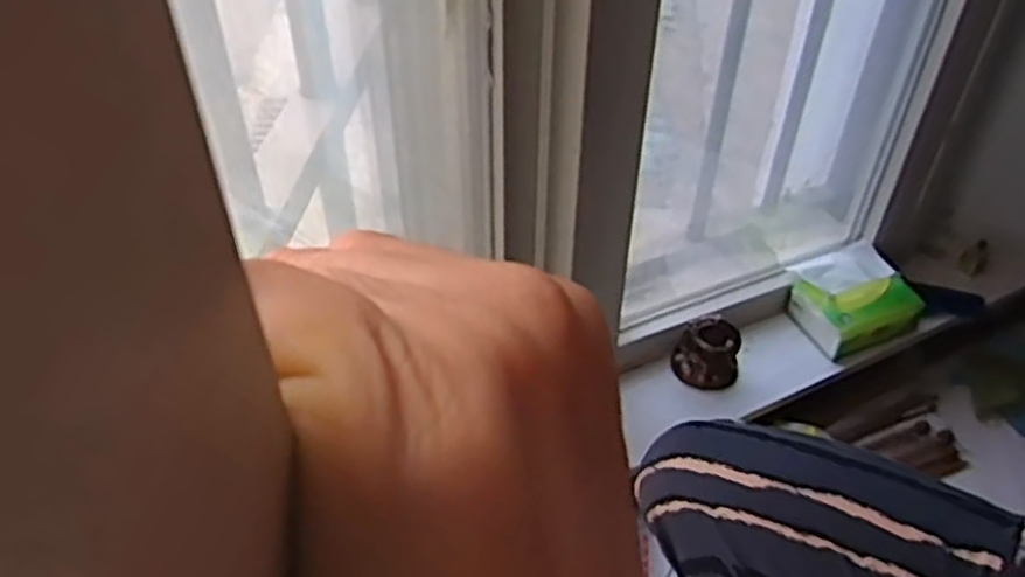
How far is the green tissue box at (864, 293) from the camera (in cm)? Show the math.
Opposite edges: (793, 320), (901, 277)
True span ≈ 14.5 cm
Span in pixels = √((901 − 793)² + (320 − 277)²) = 116 px
Focal length ≈ 880 px
Depth = focal length × true span / span in pixels = 880 × 14.5 / 116 = 110.0 cm
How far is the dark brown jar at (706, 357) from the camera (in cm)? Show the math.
Opposite edges: (706, 316), (706, 390)
True span ≈ 8.7 cm
Span in pixels = 390 − 316 = 74 px
Depth = focal length × true span / span in pixels = 880 × 8.7 / 74 = 103.5 cm
